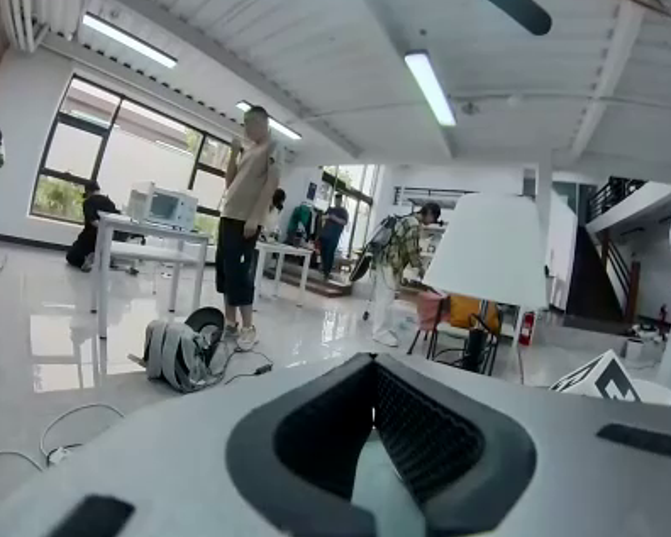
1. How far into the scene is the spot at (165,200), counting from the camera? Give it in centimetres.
About 167.8 cm.
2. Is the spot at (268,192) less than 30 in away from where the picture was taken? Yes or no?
No.
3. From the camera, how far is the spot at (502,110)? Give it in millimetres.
About 2370 mm.
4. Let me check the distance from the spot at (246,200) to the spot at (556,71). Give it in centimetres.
About 307.3 cm.
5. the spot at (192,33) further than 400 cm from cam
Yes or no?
No.
